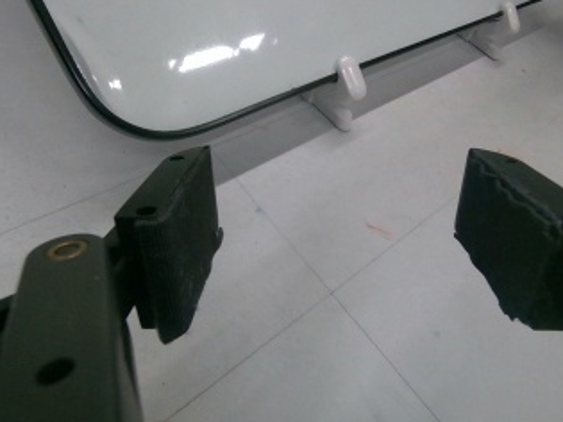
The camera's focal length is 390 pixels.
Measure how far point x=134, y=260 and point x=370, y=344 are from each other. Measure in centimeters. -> Estimated: 10.3 centimeters.
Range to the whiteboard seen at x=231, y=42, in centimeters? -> The camera is 16.4 centimeters from the whiteboard seen at x=231, y=42.
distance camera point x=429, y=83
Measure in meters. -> Approximately 0.257 meters.
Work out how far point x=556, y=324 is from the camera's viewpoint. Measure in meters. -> Depth: 0.078 meters.
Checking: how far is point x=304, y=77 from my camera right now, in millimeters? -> 183 millimeters or so.
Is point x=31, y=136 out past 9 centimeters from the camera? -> yes
